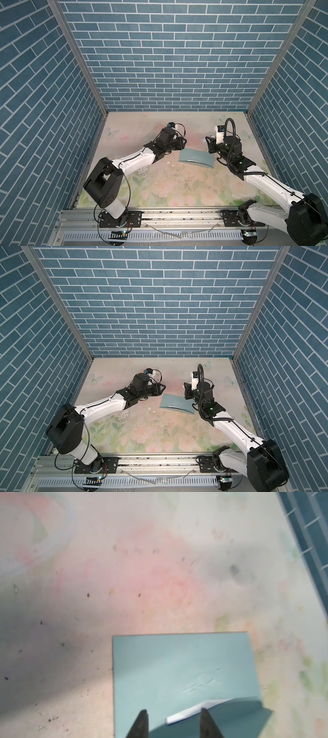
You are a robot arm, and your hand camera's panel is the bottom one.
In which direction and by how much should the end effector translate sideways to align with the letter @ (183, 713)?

0.014 meters right.

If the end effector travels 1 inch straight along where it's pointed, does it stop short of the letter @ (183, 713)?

Yes.

